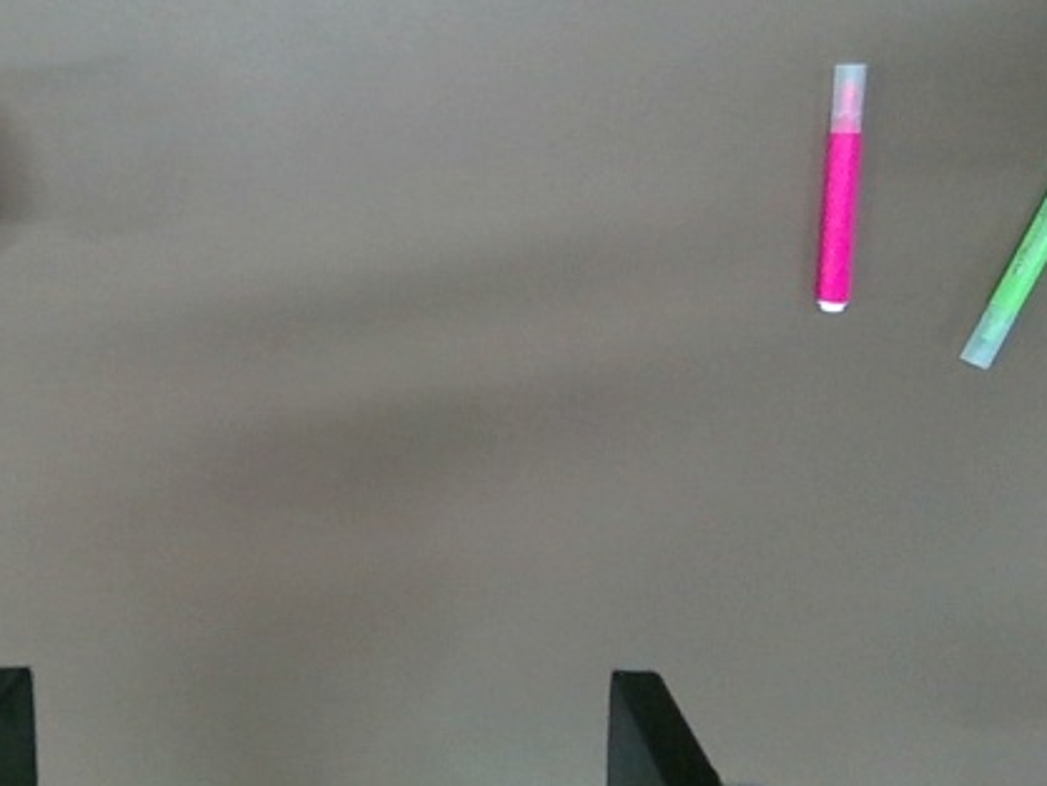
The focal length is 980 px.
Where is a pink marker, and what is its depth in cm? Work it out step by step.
Location: (834, 287)
Edges: (831, 312), (850, 64)
Size in pixels = √((850 − 831)² + (312 − 64)²) = 249 px
Actual size ≈ 13.2 cm
Depth = focal length × actual size ÷ size in pixels = 980 × 13.2 ÷ 249 = 52.0 cm
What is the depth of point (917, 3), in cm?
49.7
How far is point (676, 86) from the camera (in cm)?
50.8
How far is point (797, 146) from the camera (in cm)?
51.6
